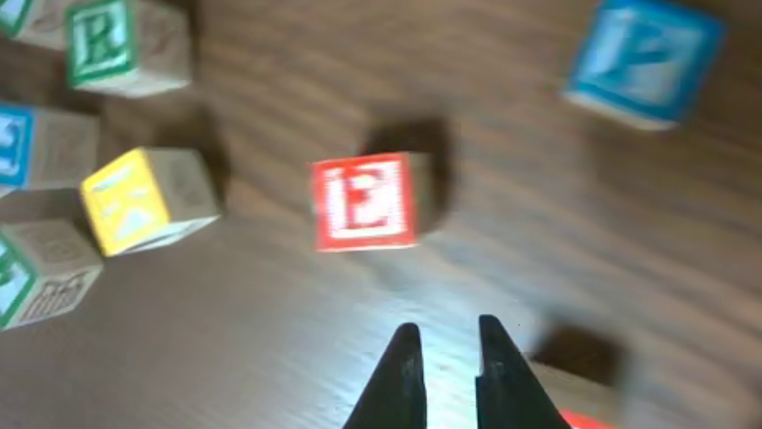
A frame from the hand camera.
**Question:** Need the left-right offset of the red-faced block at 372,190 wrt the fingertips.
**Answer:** About 2.0 cm to the left.

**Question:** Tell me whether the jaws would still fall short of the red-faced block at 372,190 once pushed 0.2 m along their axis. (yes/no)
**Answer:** no

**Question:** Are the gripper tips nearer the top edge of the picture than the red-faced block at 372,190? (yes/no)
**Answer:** No.

